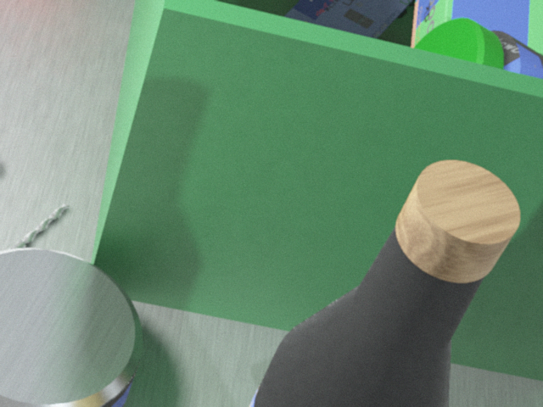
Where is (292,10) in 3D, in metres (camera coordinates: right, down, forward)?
(0.012, -0.110, 0.744)

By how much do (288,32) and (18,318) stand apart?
0.531 feet

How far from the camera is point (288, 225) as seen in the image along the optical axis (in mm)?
554

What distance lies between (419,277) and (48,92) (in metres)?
0.352

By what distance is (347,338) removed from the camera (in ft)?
1.279

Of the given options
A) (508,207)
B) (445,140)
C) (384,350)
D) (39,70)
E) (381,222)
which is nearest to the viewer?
(508,207)

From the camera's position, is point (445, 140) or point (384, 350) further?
point (445, 140)

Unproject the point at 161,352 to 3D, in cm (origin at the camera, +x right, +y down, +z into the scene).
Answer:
(-4.9, 6.6, 58.1)

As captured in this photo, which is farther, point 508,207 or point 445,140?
point 445,140

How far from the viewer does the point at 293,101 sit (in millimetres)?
502

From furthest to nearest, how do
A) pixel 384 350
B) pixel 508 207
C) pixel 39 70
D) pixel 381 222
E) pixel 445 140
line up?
pixel 39 70 > pixel 381 222 > pixel 445 140 > pixel 384 350 > pixel 508 207

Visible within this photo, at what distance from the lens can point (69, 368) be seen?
1.708ft

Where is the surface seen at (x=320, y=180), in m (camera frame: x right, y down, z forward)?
(0.020, -0.009, 0.533)

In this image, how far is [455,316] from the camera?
0.374 m

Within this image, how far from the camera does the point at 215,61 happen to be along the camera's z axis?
488mm

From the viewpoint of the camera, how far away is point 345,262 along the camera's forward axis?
1.871ft

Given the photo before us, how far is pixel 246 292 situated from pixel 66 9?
0.217 metres

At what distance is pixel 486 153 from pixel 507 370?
0.488 ft

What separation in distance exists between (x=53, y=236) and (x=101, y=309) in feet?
0.252

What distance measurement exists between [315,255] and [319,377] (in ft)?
0.568

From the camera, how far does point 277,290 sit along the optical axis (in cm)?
58.6

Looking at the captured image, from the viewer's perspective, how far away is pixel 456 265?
0.353 m
